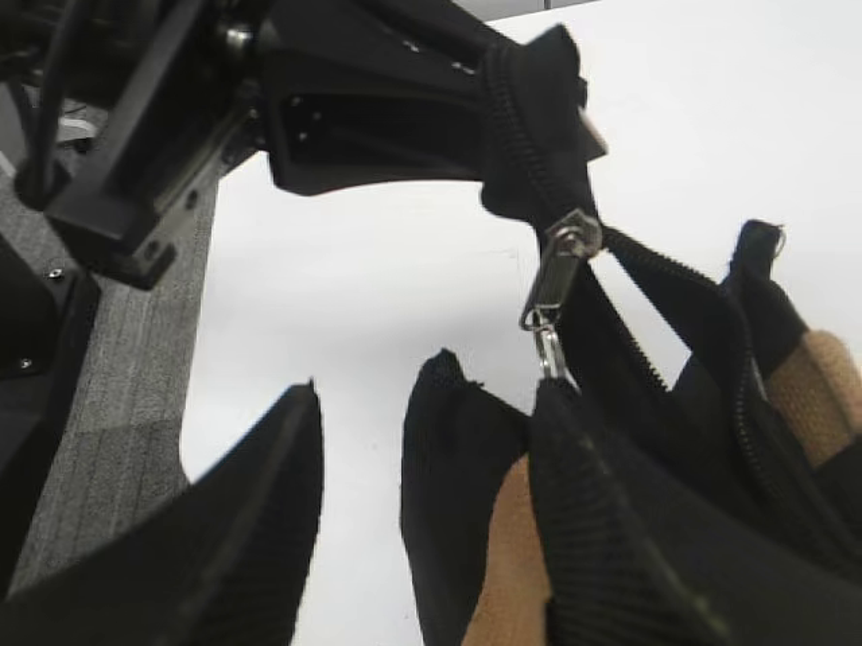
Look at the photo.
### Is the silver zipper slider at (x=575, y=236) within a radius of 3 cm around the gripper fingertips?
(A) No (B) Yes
A

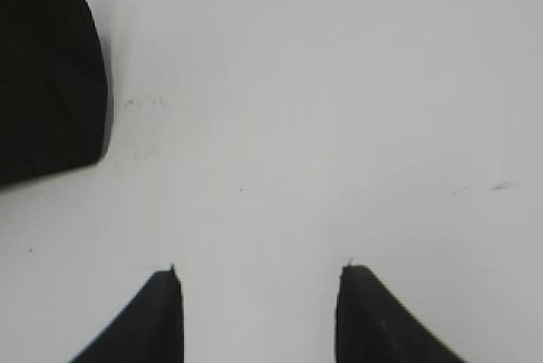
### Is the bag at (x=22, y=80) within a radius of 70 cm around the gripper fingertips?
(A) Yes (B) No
A

